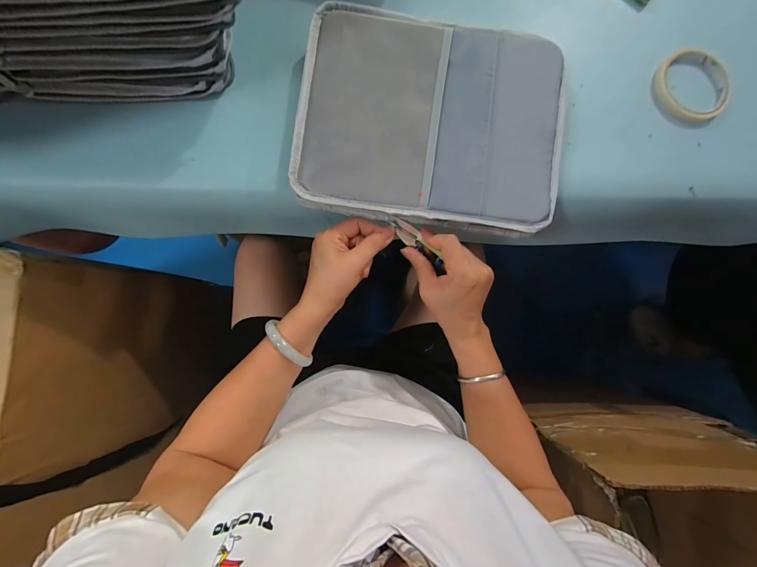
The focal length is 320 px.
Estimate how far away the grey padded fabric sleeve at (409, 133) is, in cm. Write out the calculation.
Edge pixels: (299, 101), (560, 142)
Real size ≈ 29.7 cm
Size in pixels = √((560 − 299)² + (142 − 101)²) = 264 px
Distance = focal length × real size ÷ size in pixels = 320 × 29.7 ÷ 264 = 36.0 cm
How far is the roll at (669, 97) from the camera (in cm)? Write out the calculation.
Edge pixels: (651, 87), (730, 87)
Real size ≈ 9.5 cm
Size in pixels = 730 − 651 = 79 px
Distance = focal length × real size ÷ size in pixels = 320 × 9.5 ÷ 79 = 38.5 cm
